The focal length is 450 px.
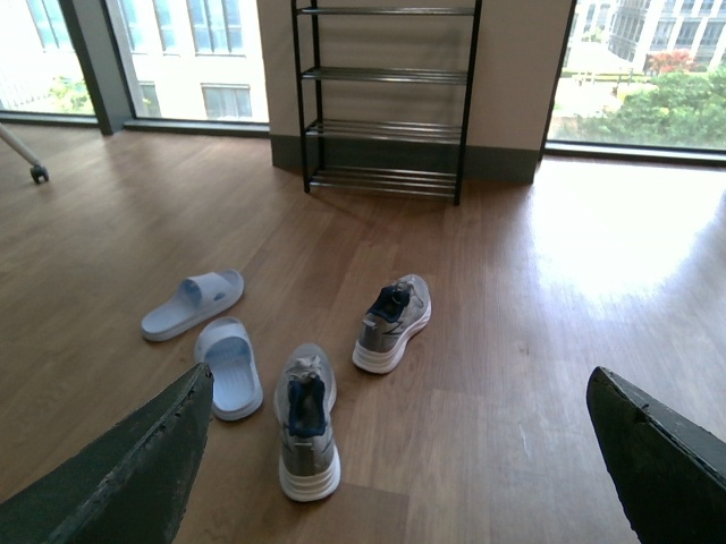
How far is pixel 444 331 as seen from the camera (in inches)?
35.25

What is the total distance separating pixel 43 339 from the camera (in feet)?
2.90

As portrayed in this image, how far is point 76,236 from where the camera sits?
124.1 centimetres

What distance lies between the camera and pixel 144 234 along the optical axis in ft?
4.11

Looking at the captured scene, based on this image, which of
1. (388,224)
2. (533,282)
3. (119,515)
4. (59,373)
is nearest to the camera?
(119,515)

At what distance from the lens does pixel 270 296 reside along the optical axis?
3.281ft

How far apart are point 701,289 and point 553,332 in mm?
429

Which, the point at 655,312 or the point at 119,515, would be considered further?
the point at 655,312

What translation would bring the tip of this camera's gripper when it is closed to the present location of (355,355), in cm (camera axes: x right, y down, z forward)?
(-2.1, 11.8, 71.2)

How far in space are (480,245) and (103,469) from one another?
1.20 m

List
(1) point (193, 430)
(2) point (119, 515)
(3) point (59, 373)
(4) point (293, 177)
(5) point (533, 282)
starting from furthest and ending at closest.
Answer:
(4) point (293, 177) → (5) point (533, 282) → (3) point (59, 373) → (1) point (193, 430) → (2) point (119, 515)

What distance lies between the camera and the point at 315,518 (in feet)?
1.94

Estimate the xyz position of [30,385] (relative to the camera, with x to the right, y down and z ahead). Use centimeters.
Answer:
(-58.3, 19.1, 78.4)

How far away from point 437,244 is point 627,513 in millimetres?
1140

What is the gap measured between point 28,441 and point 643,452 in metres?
0.86

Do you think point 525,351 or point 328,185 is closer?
point 525,351

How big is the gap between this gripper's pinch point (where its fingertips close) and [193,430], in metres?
0.04

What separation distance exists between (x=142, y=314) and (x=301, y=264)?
0.37 meters

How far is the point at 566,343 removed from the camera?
2.828ft

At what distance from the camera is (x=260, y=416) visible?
0.72m

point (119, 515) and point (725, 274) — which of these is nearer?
point (119, 515)

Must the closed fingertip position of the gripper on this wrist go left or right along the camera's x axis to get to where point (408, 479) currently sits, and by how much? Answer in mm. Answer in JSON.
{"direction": "right", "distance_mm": 57}

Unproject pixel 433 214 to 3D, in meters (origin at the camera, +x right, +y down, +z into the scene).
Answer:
(0.214, -0.189, 1.363)

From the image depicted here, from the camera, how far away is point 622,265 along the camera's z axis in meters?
1.12

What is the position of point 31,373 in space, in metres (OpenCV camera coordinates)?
(-0.598, 0.174, 0.807)

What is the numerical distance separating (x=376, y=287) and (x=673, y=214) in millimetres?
1012

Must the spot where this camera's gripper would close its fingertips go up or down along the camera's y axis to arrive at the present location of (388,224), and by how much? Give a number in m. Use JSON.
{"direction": "up", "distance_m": 0.173}
